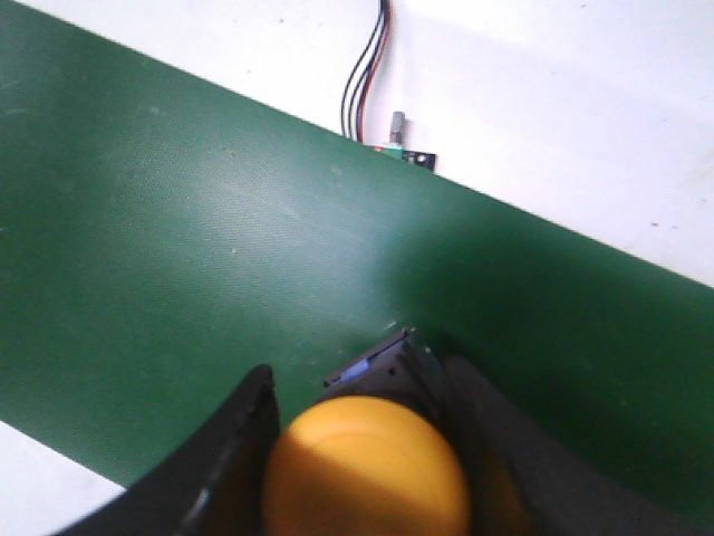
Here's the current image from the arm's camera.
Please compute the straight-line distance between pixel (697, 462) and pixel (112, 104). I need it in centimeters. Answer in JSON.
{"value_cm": 23.3}

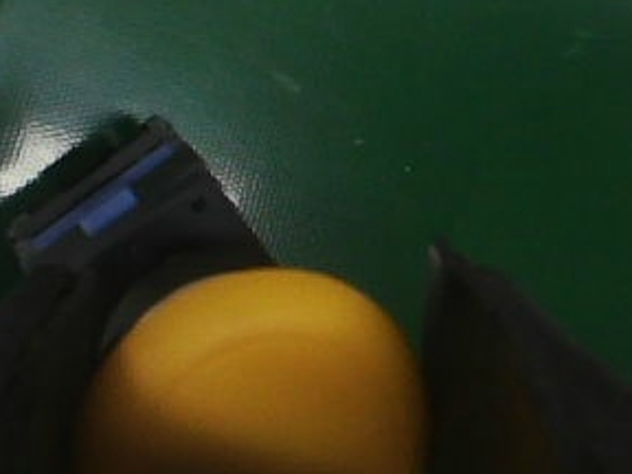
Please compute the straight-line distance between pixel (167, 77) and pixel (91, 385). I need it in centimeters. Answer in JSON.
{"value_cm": 8.7}

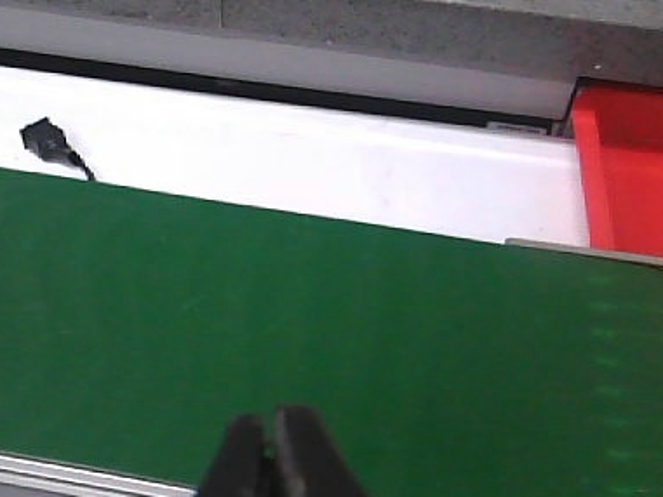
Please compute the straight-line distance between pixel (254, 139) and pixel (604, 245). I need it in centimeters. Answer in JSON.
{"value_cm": 22.1}

